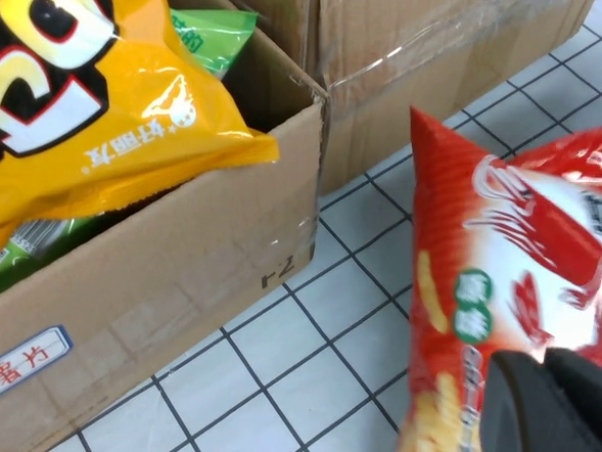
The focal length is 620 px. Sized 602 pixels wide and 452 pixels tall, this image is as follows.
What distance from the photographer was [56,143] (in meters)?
0.22

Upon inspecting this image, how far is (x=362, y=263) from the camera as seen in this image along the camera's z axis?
408 mm

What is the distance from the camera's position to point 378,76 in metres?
0.35

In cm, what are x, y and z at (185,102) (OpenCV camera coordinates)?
(-4.4, -4.7, 23.4)

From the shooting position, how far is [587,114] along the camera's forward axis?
478 millimetres

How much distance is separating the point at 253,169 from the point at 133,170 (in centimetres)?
5.2

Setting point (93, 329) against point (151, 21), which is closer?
point (151, 21)

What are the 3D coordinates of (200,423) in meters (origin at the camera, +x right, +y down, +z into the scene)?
(-0.057, 0.113, 0.351)

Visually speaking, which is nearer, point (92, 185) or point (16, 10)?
point (16, 10)

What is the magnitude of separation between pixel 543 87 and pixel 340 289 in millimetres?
241

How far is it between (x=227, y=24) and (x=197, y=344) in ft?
0.62

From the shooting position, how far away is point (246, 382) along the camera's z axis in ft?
1.19

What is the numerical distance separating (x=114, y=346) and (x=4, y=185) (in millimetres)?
100

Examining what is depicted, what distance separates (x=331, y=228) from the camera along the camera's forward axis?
0.42 metres

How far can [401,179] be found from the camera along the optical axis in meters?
0.44

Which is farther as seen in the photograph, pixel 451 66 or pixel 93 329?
pixel 451 66

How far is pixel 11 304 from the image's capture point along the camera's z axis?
0.22 meters

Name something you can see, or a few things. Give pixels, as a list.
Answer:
- red bag [519,251]
